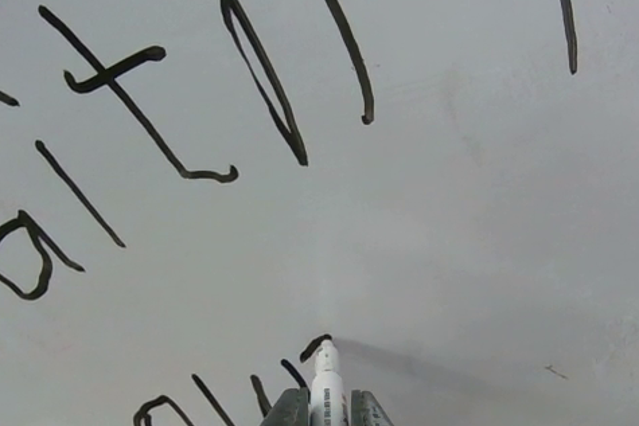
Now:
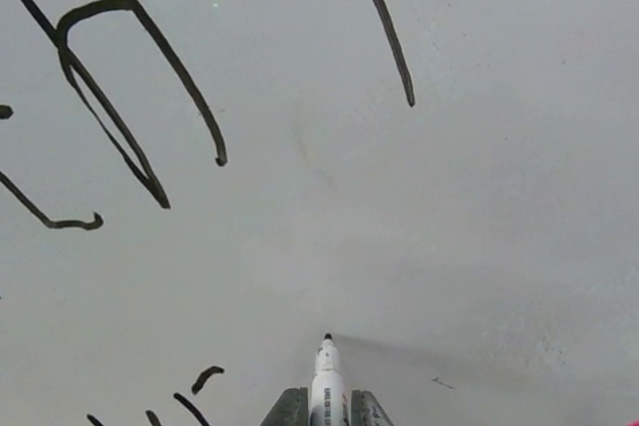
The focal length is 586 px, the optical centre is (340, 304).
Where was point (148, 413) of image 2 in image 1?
[253, 377]
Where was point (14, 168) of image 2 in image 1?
[158, 113]
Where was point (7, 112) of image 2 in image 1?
[160, 53]
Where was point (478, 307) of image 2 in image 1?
[606, 294]
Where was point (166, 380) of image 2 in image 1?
[275, 345]
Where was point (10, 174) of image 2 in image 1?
[153, 118]
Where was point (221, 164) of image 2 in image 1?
[366, 123]
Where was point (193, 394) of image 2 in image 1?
[300, 362]
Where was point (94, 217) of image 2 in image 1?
[230, 169]
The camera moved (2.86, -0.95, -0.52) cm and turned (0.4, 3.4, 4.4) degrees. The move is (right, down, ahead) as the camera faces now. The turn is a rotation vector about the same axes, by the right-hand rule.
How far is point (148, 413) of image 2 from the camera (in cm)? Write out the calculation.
Same point in image 1: (253, 377)
Lens distortion: small
With the camera's turn undone = (253, 377) rotated by (-0.4, -3.4, -4.4) degrees = (223, 390)
Shift in x = 223 − 148 = 75 px
Pixels from centre = 223 − 340 = -117 px
Depth = (focal length × move right − pixels from centre × move ahead) / shift = (586 × 2.86 − (-117) × (-0.52)) / 75 = (1675.96 − 60.84) / 75 = 1615.12 / 75 = 21.5 cm
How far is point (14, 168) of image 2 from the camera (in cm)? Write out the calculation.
Same point in image 1: (158, 113)
Lens distortion: small
With the camera's turn undone = (158, 113) rotated by (-0.4, -3.4, -4.4) degrees = (105, 130)
Shift in x = 105 − 14 = 91 px
Pixels from centre = 105 − 340 = -235 px
Depth = (focal length × move right − pixels from centre × move ahead) / shift = (586 × 2.86 − (-235) × (-0.52)) / 91 = (1675.96 − 122.2) / 91 = 1553.76 / 91 = 17.1 cm
